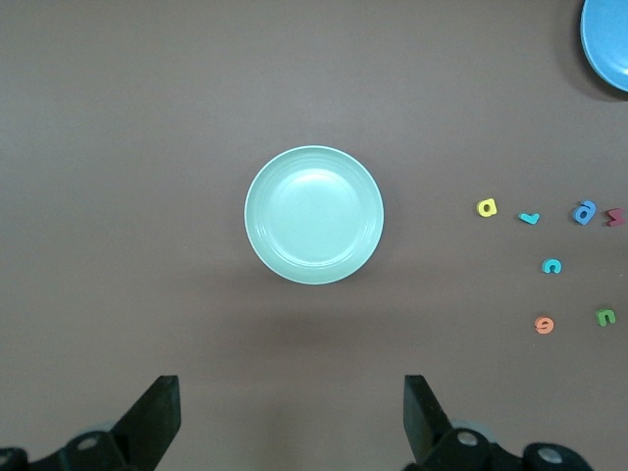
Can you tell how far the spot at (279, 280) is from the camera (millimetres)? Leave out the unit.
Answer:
579
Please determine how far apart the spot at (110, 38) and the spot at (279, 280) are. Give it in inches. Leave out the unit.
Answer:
16.5
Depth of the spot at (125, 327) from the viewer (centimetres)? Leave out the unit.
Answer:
59.3
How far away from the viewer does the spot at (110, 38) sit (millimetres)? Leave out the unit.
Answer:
530
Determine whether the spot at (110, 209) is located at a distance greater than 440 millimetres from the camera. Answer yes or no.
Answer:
yes
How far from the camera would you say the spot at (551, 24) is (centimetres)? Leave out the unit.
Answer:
52.2
